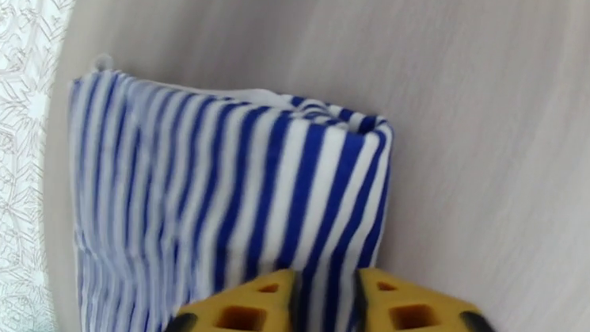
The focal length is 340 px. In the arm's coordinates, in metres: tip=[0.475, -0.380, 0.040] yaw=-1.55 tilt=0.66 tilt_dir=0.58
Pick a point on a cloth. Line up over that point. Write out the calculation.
Cloth: at (205, 191)
Spot straight below the gripper: (322, 290)
Error right in the image ≈ -0.033 m
Error up in the image ≈ 0.029 m
Image right, in the arm's axes = (cos(yaw), sin(yaw)) = (cos(-1.55), sin(-1.55)) = (0.021, -1.000)
Image up, in the arm's axes = (-sin(yaw), cos(yaw)) = (1.000, 0.021)
Move = error right * image right + error up * image up = -0.033 * (0.021, -1.000) + 0.029 * (1.000, 0.021) = (0.028, 0.034) m
New position = tip + move = (0.475, -0.380) + (0.028, 0.034) = (0.503, -0.346) m
Length of the move = sqrt(0.028^2 + 0.034^2) = 0.044 m
Lined up before moving (within 0.02 m)? 0.044 >= 0.02, so no
